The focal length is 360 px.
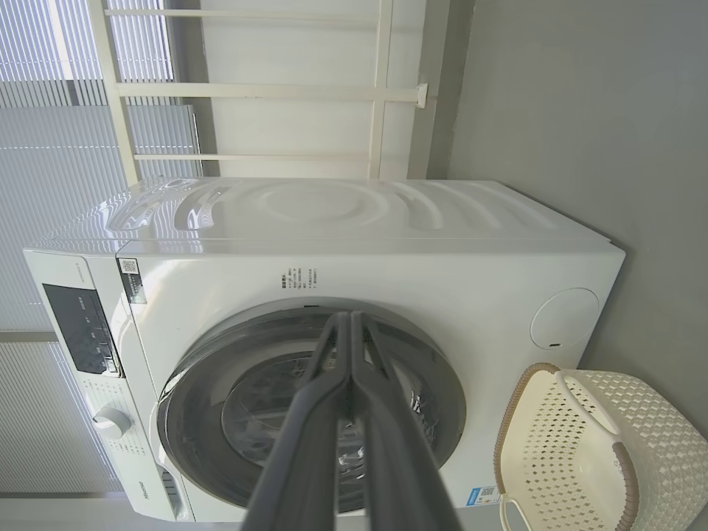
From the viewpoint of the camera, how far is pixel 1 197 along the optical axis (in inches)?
47.17

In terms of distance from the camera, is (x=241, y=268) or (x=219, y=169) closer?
(x=241, y=268)

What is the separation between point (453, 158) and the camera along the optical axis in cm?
116.5

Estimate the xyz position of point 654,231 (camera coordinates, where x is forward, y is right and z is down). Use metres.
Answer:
(0.484, 0.394, -0.044)

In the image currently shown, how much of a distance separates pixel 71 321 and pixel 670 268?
0.773m

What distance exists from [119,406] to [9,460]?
2094 mm

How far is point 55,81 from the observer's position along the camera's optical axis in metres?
1.081

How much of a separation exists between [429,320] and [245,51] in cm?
99.3

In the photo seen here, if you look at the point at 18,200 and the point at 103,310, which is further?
the point at 18,200

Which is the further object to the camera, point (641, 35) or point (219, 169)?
point (219, 169)

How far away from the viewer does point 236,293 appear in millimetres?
464

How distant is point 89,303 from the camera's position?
0.447 meters

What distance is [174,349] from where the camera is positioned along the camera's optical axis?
1.614 feet

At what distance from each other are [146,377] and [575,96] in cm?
82.2

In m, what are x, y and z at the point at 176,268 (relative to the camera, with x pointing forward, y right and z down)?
(0.435, -0.218, 0.004)

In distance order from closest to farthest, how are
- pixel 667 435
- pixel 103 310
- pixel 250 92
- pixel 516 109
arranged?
pixel 667 435, pixel 103 310, pixel 516 109, pixel 250 92

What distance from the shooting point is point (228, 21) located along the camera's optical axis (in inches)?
39.82

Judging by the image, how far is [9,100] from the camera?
1086 millimetres

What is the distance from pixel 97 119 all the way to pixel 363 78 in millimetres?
893

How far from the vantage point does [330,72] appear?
1099mm

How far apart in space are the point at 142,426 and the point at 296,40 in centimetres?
106.1

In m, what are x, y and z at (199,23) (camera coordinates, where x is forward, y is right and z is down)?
(1.004, -0.444, -0.695)

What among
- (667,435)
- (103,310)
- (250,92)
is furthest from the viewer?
(250,92)
